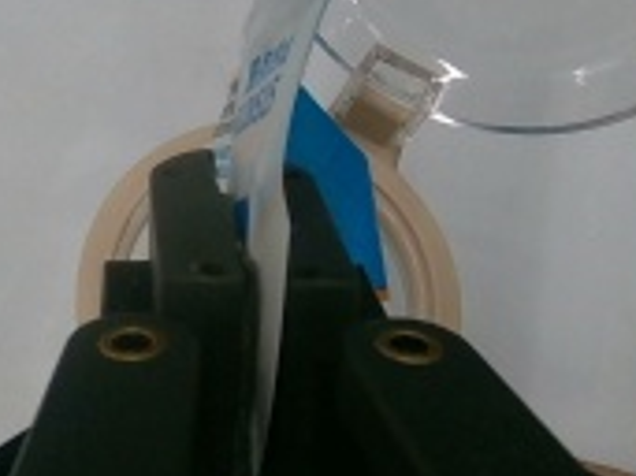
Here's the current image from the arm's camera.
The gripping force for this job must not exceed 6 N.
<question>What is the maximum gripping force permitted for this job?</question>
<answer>6 N</answer>
<question>Work out how far pixel (511, 295) is from the camera's viewpoint.</question>
<answer>11.2 inches</answer>
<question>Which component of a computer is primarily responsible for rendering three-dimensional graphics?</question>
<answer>The graphics processing unit (GPU)</answer>
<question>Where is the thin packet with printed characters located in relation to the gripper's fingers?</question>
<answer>The thin packet is between the two gripper fingers.</answer>
<question>Tell me the distance from the viewpoint to pixel (600, 273).</question>
<answer>11.7 inches</answer>
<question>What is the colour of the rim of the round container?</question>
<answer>Beige</answer>
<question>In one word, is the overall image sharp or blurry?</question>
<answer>Blurry</answer>
<question>Say the depth of the round beige-rimmed container @ (429, 258).</question>
<answer>7.0 inches</answer>
